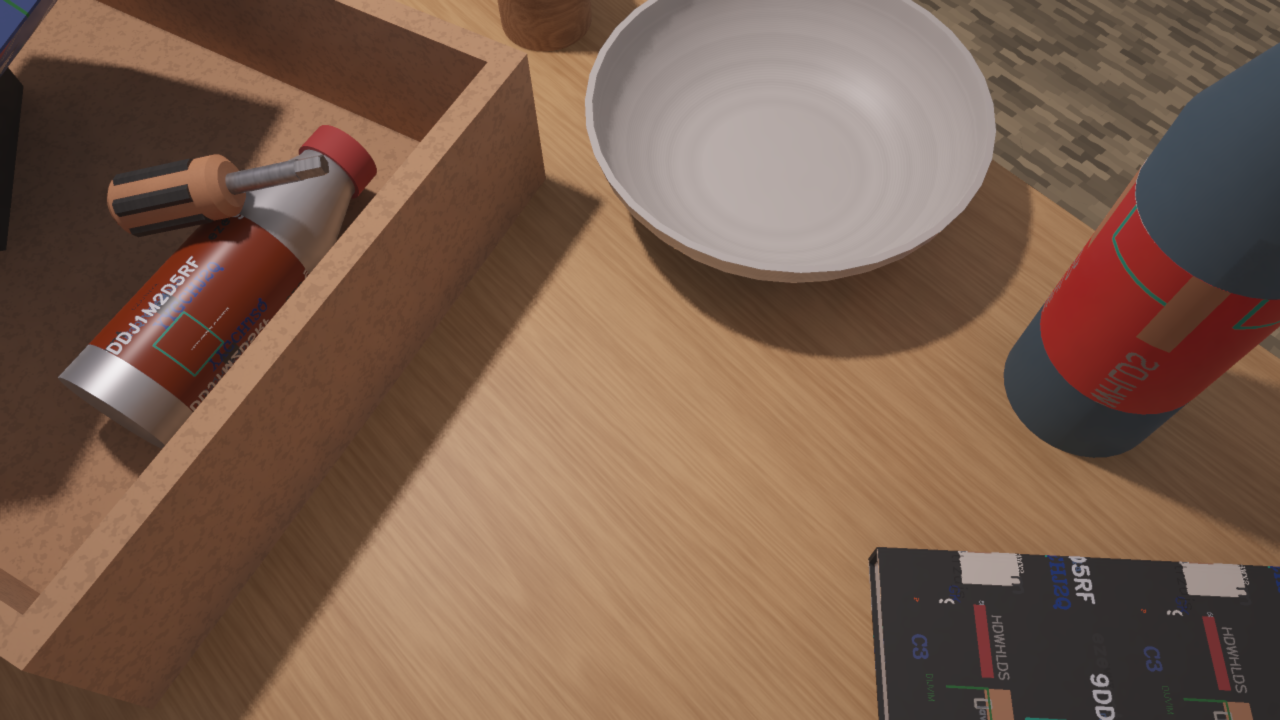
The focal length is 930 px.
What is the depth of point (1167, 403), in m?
0.314
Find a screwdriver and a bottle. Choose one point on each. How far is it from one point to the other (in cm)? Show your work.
Screwdriver: pixel (196, 191), depth ~ 33.5 cm
Bottle: pixel (217, 296), depth ~ 34.3 cm
Offset across the image ~ 3.8 cm
Depth offset = 34.3 - 33.5 = 0.8 cm
Distance = sqrt(offset across the image**2 + depth offset**2) = sqrt(3.8**2 + 0.8**2) = 3.9 cm
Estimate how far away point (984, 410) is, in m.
0.367
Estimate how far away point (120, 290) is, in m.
0.393
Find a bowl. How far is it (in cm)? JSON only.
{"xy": [790, 131], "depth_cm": 43.0}
